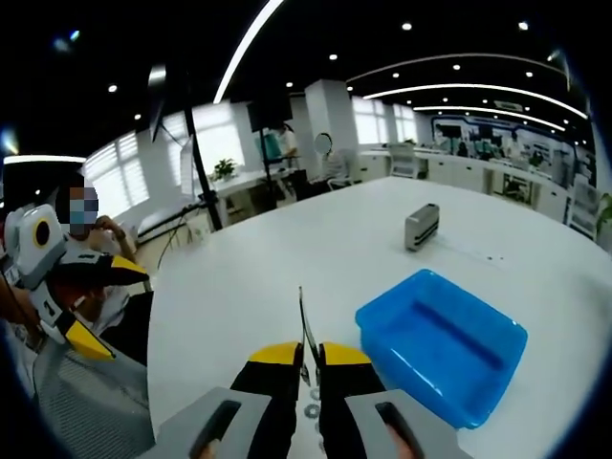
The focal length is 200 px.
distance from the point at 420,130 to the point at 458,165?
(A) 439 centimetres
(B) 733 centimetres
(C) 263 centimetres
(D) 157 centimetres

A

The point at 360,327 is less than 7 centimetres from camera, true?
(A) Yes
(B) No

B

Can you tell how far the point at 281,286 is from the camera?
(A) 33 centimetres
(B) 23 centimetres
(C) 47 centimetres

A

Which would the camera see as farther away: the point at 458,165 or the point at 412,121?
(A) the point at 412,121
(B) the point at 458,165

A

